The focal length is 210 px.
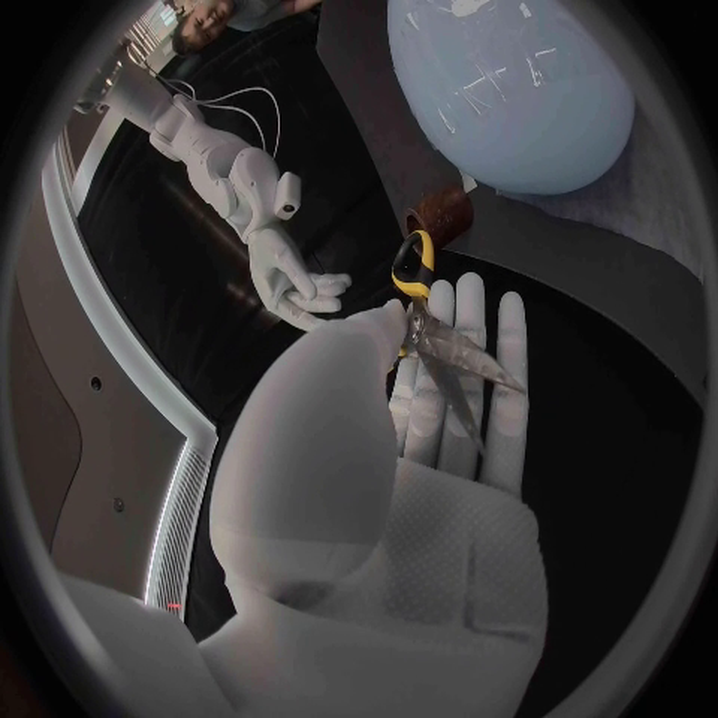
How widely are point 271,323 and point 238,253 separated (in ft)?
1.320

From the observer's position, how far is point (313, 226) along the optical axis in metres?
0.961

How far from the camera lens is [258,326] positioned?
3.888 ft

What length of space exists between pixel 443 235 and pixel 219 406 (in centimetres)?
167.3

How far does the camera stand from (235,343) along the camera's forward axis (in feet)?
3.889

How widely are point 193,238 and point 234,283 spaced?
1.106 ft

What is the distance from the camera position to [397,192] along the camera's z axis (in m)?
0.466

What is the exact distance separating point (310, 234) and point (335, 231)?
0.451ft

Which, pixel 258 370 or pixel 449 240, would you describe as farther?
pixel 258 370

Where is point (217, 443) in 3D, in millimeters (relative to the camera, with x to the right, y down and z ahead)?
(-1093, 509, 1271)

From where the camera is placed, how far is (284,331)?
1.231 m

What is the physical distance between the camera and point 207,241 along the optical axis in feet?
2.897

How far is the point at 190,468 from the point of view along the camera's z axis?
3.400 ft

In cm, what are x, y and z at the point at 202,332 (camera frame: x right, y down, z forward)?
(-103.4, -14.6, 108.4)

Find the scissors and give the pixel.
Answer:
(436, 328)

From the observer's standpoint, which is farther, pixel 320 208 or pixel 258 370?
pixel 258 370

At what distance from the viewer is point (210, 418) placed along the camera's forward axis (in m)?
1.293

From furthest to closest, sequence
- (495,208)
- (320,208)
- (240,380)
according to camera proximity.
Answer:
(240,380)
(320,208)
(495,208)
